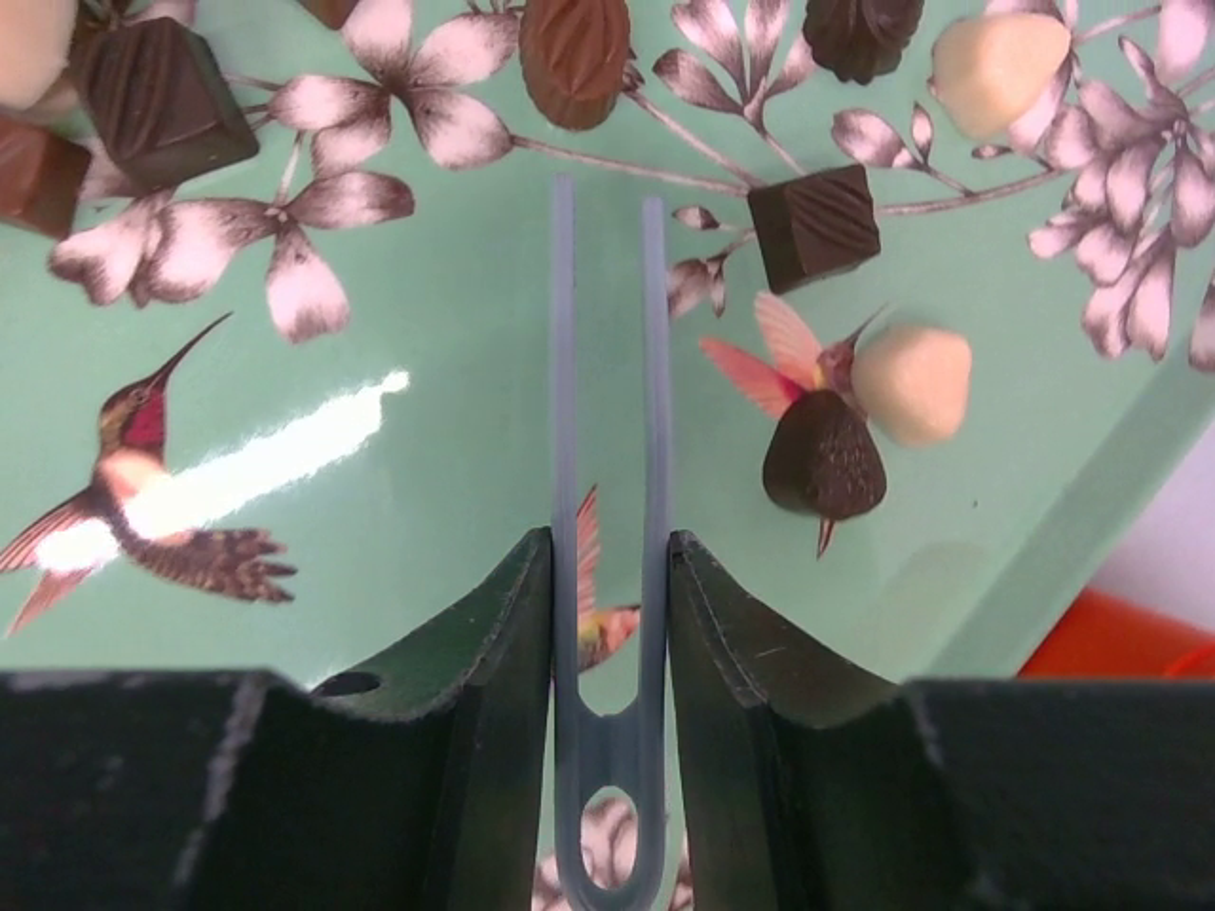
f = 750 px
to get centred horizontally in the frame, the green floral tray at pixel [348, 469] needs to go right.
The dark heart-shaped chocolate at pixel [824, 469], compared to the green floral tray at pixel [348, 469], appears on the right side in the image.
